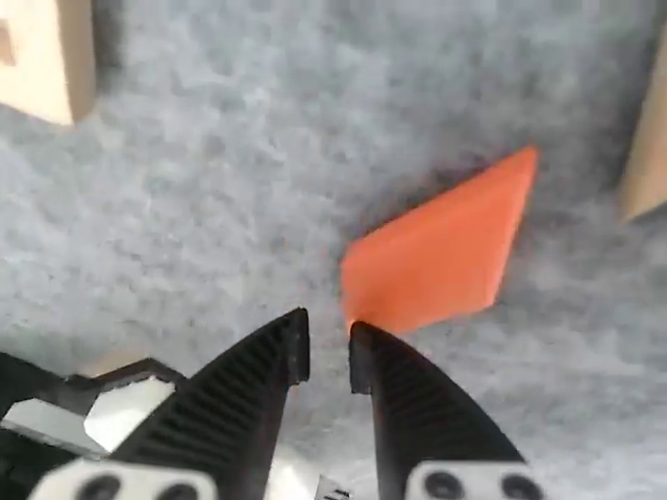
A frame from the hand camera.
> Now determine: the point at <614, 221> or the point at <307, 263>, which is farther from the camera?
the point at <307, 263>
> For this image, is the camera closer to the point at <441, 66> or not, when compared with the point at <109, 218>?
yes
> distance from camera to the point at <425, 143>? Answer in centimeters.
roughly 9 centimetres
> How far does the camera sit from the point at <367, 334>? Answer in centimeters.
roughly 12 centimetres
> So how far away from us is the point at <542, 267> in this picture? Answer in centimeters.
roughly 10 centimetres
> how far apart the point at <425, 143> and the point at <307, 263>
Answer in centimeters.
roughly 5 centimetres
